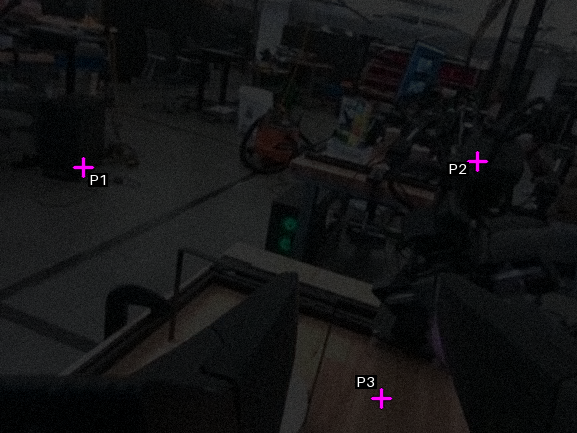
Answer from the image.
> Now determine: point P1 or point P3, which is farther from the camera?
point P1
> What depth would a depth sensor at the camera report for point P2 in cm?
42
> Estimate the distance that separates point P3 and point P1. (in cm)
358
